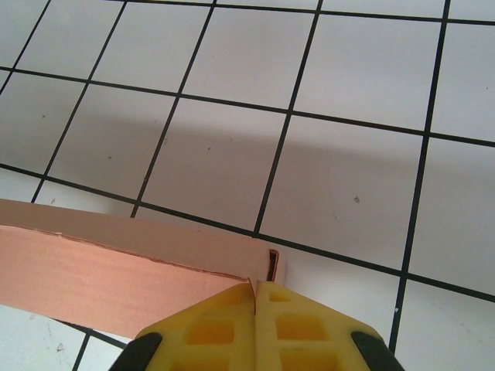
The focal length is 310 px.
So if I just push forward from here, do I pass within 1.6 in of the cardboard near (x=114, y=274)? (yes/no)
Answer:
no
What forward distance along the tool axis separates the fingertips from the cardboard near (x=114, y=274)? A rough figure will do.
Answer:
2 cm
